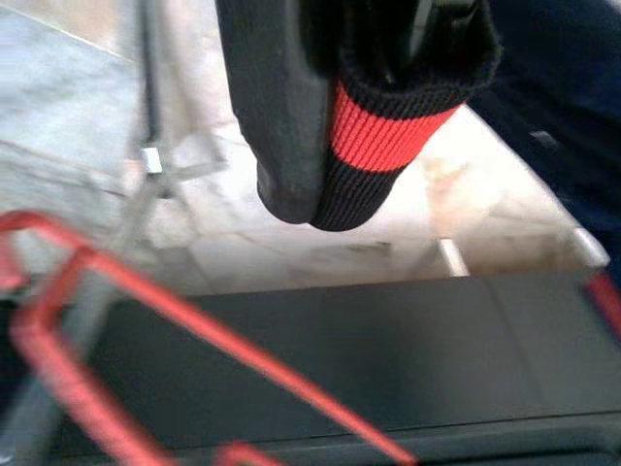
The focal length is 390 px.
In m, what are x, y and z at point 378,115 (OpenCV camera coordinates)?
(0.010, -0.018, 0.059)

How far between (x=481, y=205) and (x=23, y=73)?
1060 millimetres

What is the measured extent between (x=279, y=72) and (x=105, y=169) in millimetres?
937

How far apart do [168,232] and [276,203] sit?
0.998 meters

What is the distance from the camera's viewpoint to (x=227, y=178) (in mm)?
910

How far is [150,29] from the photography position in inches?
21.80

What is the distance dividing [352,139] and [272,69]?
0.060 feet

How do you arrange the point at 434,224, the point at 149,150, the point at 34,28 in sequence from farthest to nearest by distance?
1. the point at 434,224
2. the point at 34,28
3. the point at 149,150

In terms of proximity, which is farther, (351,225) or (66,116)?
(66,116)

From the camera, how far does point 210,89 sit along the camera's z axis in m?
0.770

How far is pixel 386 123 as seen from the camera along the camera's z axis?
0.195 ft

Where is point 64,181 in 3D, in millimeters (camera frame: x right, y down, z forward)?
(-562, -129, 888)

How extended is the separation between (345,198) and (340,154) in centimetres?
1.1

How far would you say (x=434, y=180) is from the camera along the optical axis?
0.966 m

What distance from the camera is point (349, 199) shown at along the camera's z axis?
7.2cm

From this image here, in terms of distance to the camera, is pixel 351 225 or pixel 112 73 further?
pixel 112 73

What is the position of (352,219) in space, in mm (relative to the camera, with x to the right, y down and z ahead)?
(8, -4, 80)

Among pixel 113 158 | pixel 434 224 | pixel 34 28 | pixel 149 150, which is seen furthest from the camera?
pixel 434 224

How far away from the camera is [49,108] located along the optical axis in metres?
0.775

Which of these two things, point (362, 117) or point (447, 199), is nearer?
point (362, 117)

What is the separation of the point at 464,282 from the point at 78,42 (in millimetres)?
894

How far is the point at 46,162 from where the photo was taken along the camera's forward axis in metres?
0.854

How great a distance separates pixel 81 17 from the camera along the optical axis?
670 mm
